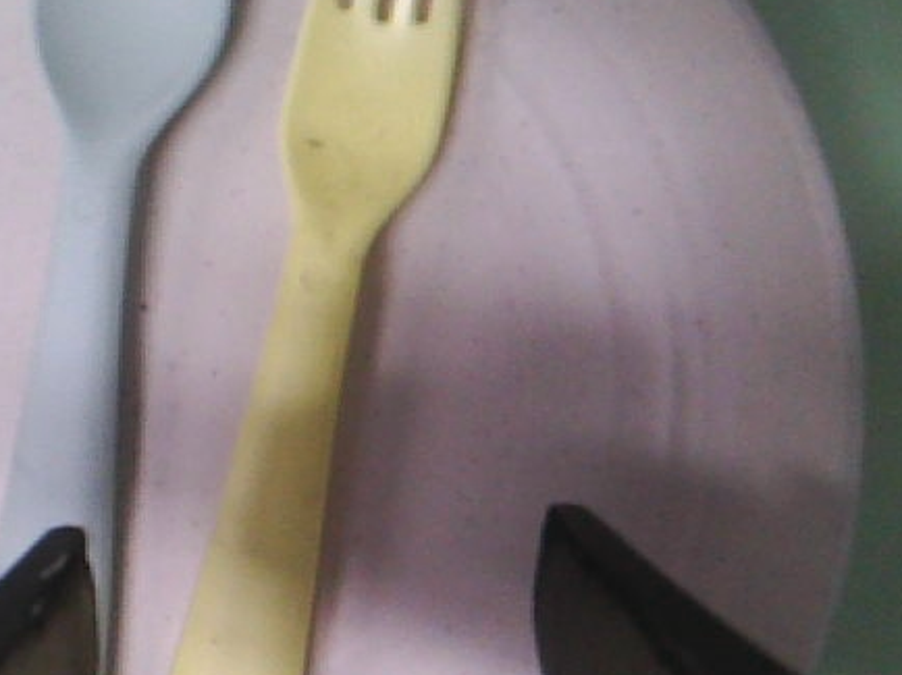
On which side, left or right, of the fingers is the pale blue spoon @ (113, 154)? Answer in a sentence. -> For the pale blue spoon @ (113, 154), it's left.
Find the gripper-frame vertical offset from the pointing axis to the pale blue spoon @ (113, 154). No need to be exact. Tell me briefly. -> 39 millimeters up in the tool frame.
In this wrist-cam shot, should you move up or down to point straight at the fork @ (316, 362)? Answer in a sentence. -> The answer is up.
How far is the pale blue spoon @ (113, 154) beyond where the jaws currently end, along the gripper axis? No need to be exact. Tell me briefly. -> About 57 millimeters along the axis.
